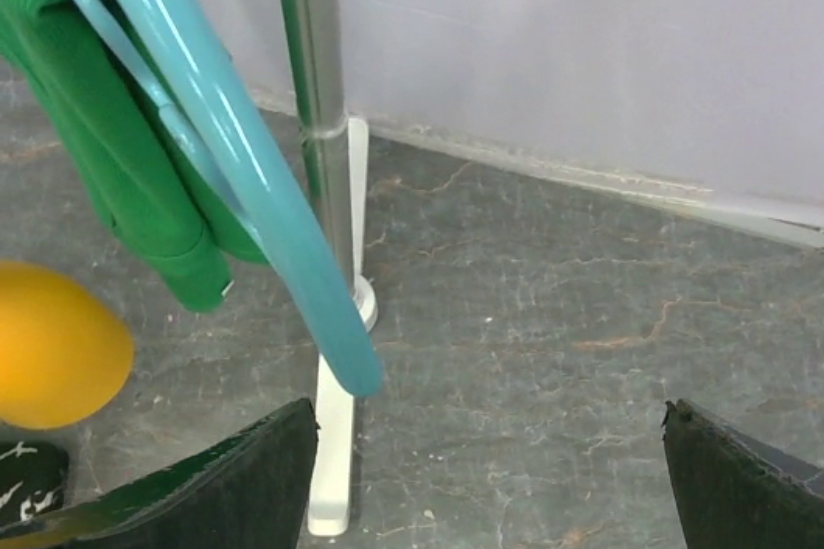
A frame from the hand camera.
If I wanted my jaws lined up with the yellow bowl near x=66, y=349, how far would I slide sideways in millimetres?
left: 226 mm
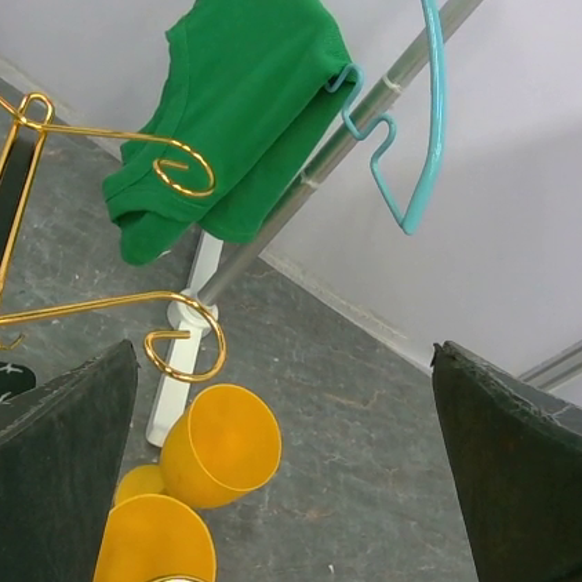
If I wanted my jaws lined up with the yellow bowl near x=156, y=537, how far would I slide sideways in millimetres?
left: 90 mm
